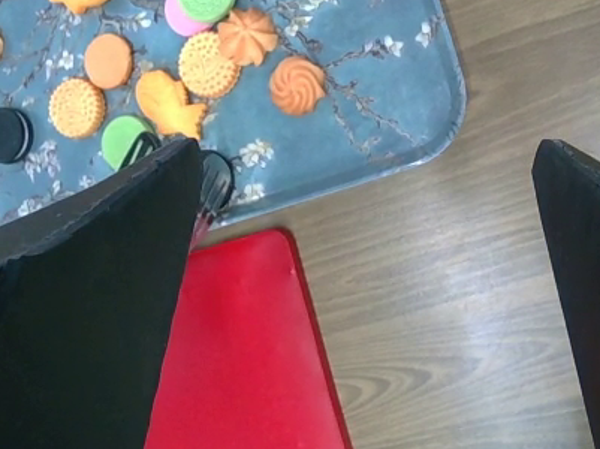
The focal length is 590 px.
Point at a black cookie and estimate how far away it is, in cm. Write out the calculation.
Position in the image: (5, 129)
Opposite edges: (5, 108), (5, 163)
Apparent size = 163 − 108 = 55 px
True size ≈ 4.5 cm
Distance from the camera = focal length × true size / apparent size = 590 × 4.5 / 55 = 48.3 cm
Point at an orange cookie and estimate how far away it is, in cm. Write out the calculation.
Position in the image: (208, 74)
Opposite edges: (189, 40), (224, 94)
Apparent size = √((224 − 189)² + (94 − 40)²) = 64 px
True size ≈ 4.9 cm
Distance from the camera = focal length × true size / apparent size = 590 × 4.9 / 64 = 45.2 cm
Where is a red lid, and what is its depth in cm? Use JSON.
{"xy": [247, 428], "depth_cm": 41.8}
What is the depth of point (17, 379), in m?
0.076
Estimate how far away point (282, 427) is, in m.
0.413
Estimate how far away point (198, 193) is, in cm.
14.3
